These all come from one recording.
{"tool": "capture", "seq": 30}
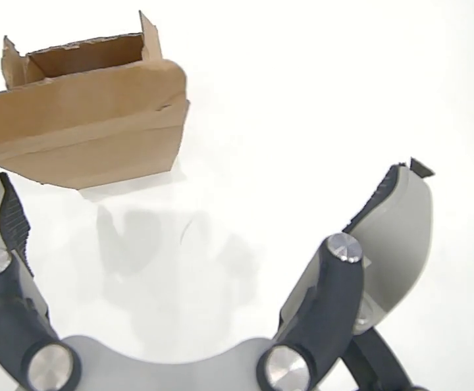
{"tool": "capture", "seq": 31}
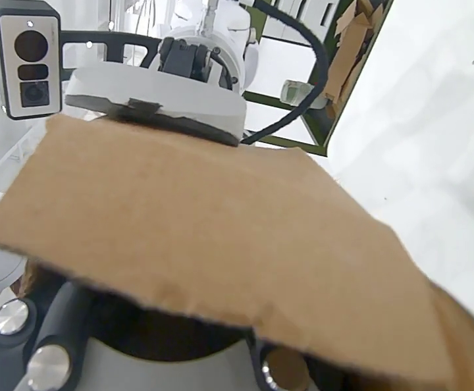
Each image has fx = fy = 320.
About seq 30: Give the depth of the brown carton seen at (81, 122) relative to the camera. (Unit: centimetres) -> 9.4 centimeters, roughly.
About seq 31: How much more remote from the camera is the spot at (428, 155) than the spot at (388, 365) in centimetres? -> It's 30.0 centimeters farther away.
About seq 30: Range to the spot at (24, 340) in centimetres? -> Depth: 6.3 centimeters.
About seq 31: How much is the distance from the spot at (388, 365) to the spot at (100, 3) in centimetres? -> Around 707.2 centimeters.
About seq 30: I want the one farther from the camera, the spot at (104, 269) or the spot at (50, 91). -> The spot at (104, 269).
